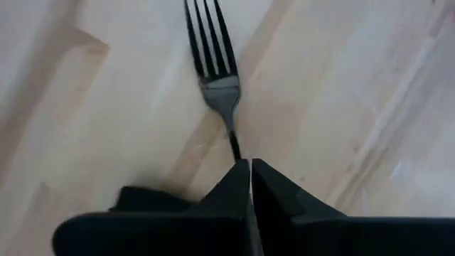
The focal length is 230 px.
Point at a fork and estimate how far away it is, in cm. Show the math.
Location: (218, 82)
Edge pixels: (199, 83), (238, 75)
Size in the image = √((238 - 199)² + (83 - 75)²) = 40 px
Real size ≈ 2.4 cm
Distance from the camera = focal length · real size / size in the image = 230 · 2.4 / 40 = 13.8 cm
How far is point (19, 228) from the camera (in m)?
0.155
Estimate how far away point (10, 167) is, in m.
0.150
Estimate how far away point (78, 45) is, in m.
0.141
